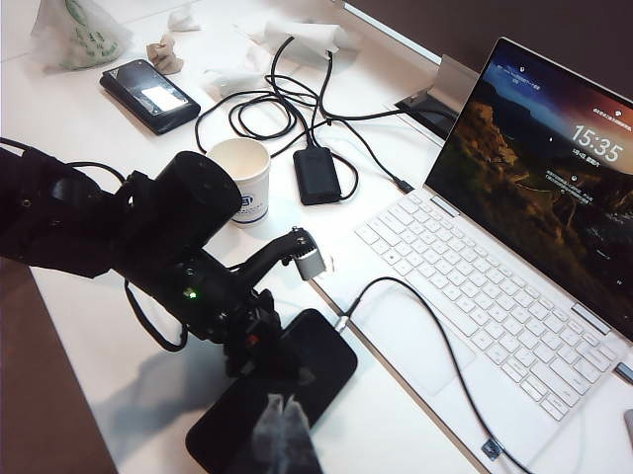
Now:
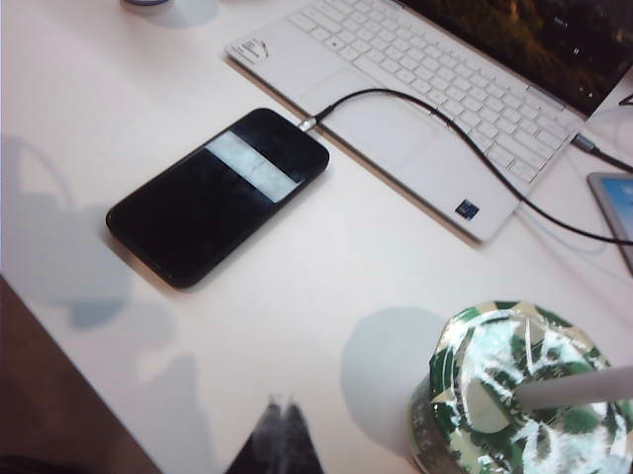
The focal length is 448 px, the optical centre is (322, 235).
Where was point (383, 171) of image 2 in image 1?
[418, 396]
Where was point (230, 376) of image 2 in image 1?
out of view
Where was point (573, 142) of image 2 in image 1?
[614, 371]
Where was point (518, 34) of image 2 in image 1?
[564, 256]
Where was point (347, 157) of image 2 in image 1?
[389, 377]
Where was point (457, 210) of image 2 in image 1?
[483, 448]
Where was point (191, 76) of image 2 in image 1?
[271, 289]
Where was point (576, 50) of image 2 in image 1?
[619, 281]
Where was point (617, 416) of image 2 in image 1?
out of view
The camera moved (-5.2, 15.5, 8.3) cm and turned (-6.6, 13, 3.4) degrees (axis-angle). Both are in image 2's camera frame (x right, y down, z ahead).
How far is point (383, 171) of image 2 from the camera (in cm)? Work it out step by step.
Same point in image 1: (418, 396)
Lens distortion: small
Corrected for the turn = (418, 396) rotated by (6.6, -13, -3.4) degrees = (321, 334)
Parallax in y = 334 − 171 = 163 px
Pixels from centre = 334 − 235 = 99 px
Depth = (focal length × move down − pixels from centre × move ahead) ÷ parallax = (448 × 15.5 − 99 × 8.3) ÷ 163 = (6944 − 821.7) ÷ 163 = 6122.3 ÷ 163 = 37.6 cm
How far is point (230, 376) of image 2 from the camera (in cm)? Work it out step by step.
Same point in image 1: out of view, so can't triangulate
Estimated depth ≈ 27.3 cm
